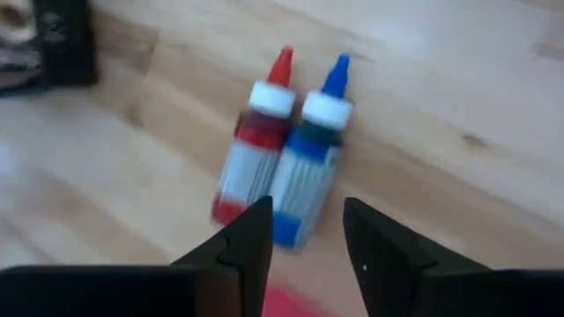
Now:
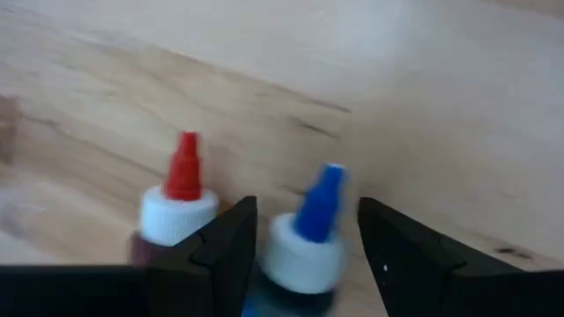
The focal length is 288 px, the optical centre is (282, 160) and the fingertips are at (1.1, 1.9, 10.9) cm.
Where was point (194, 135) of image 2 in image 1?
[290, 51]
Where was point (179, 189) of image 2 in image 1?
[278, 81]
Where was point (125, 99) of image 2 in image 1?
[239, 33]
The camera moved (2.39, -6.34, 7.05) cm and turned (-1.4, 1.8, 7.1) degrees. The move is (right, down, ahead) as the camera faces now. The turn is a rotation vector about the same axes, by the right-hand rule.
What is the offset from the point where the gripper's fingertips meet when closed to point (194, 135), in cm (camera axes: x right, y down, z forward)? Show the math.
Same point in image 1: (290, 51)
Lens distortion: small
With the camera's turn undone = (290, 51) rotated by (1.4, -1.8, -7.1) degrees = (267, 43)
Disparity in y = 43 - 135 = -92 px
Pixels from centre = 43 - 160 = -117 px
Depth = (focal length * move down - pixels from centre * move ahead) / disparity = (288 * (-6.34) - (-117) * 7.05) / (-92) = (-1825.92 - (-824.85)) / (-92) = -1001.07 / (-92) = 10.9 cm
Right of the camera = (x - centre x) * depth / focal length = (194 - 282) * 10.9 / 288 = -3.3 cm
Down from the camera = (y - centre y) * depth / focal length = (135 - 160) * 10.9 / 288 = -0.9 cm
Offset = (right, down, depth) - fingertips = (-3.3, -0.9, 10.9) - (1.1, 1.9, 10.9) = (-4.4, -2.8, 0.0) cm
Between the fingers? no
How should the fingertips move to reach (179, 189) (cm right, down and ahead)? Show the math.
Same point in image 1: (278, 81)
Lens distortion: small
With the camera's turn undone = (278, 81) rotated by (1.4, -1.8, -7.1) degrees = (259, 75)
Disparity in y = 75 - 189 = -114 px
Pixels from centre = 75 - 160 = -85 px
Depth = (focal length * move down - pixels from centre * move ahead) / disparity = (288 * (-6.34) - (-85) * 7.05) / (-114) = (-1825.92 - (-599.25)) / (-114) = -1226.67 / (-114) = 10.8 cm
Right of the camera = (x - centre x) * depth / focal length = (179 - 282) * 10.8 / 288 = -3.9 cm
Down from the camera = (y - centre y) * depth / focal length = (189 - 160) * 10.8 / 288 = 1.1 cm
Offset = (right, down, depth) - fingertips = (-3.9, 1.1, 10.8) - (1.1, 1.9, 10.9) = (-5.0, -0.8, -0.1) cm
Between the fingers? maybe
